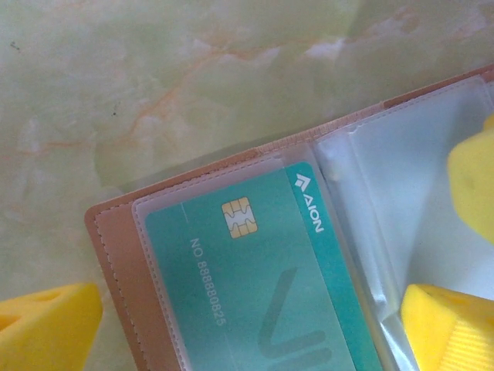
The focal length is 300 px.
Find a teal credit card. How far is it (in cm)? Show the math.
Position in the image: (251, 263)
Endpoints: (176, 321), (345, 264)
Span in pixels = √((345 - 176)² + (321 - 264)²) = 178 px
True span ≈ 5.4 cm
Distance from the camera = focal length · true span / span in pixels = 300 · 5.4 / 178 = 9.1 cm
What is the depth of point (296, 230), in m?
0.09
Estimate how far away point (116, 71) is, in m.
0.10
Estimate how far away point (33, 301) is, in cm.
7.6
